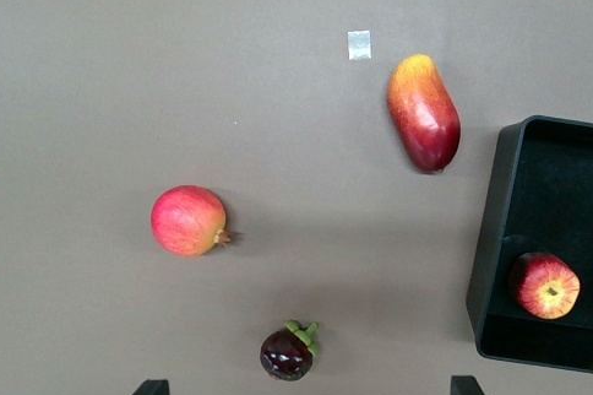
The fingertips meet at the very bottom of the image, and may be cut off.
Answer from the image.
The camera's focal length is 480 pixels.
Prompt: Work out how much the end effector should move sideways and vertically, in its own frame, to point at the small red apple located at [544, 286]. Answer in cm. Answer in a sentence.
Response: In the tool frame, pointing the fingers straight at the small red apple located at [544, 286] calls for a shift of 22.2 cm to the right and 4.8 cm down.

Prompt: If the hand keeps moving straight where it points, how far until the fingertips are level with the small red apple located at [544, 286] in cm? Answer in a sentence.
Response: The gripper's remaining advance to be level with the small red apple located at [544, 286] is 33.1 cm.

